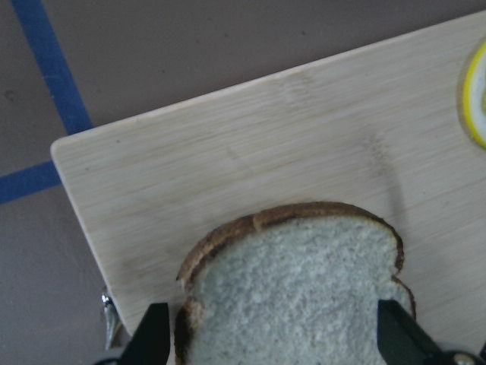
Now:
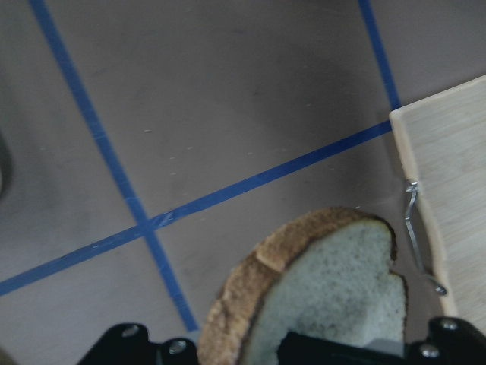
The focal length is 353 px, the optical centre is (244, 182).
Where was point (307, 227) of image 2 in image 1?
moved
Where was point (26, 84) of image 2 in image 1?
out of view
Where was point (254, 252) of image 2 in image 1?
moved
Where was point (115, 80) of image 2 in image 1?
out of view
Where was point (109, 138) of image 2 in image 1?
out of view
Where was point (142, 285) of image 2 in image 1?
out of view
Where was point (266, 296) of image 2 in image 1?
moved
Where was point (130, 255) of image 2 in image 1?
out of view
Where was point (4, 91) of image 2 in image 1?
out of view
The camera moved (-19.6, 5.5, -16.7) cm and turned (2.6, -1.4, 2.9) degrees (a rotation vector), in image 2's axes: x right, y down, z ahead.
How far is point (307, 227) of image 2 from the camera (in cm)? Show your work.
Same point in image 1: it moved, so can't triangulate
Depth by eye ≈ 12.9 cm
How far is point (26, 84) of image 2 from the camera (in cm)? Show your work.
Same point in image 1: out of view, so can't triangulate
Depth by eye ≈ 24.9 cm
